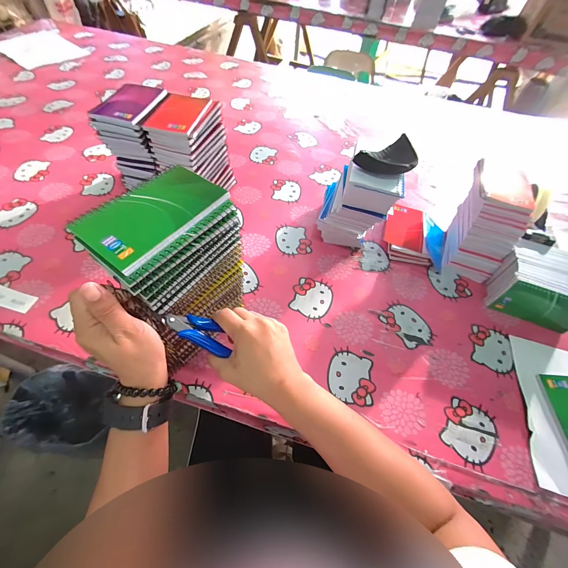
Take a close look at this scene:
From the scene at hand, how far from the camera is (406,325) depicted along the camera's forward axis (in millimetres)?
483

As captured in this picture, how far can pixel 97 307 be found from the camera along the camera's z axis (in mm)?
226

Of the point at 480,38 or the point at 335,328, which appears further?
the point at 480,38

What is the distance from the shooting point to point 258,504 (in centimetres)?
38.5

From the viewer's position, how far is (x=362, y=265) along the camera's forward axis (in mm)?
550

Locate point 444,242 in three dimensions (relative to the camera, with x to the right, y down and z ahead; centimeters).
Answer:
(35.3, -9.0, 59.8)

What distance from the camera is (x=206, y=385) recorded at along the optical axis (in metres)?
0.409

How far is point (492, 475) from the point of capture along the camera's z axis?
0.368 meters

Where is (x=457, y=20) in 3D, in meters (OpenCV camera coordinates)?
(1.042, -1.583, 1.639)

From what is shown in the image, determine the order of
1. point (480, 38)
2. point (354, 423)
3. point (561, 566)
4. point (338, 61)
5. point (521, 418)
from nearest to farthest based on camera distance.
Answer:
point (354, 423)
point (521, 418)
point (561, 566)
point (480, 38)
point (338, 61)

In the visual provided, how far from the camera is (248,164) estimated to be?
71.1 centimetres

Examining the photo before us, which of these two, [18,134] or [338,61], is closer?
[18,134]

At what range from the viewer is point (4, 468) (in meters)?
0.990

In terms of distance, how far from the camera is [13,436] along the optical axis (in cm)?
75.7

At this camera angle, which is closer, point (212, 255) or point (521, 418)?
point (212, 255)

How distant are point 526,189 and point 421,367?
351mm

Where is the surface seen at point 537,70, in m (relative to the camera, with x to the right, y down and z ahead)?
(1.446, -1.215, 1.552)

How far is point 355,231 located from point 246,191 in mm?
282

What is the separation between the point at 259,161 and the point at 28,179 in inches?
21.12

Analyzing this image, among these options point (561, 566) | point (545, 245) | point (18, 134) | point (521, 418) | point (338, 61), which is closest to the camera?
point (521, 418)

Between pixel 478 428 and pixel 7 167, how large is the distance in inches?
42.82

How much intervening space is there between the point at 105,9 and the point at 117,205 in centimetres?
184.0

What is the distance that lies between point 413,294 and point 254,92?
87.0 centimetres
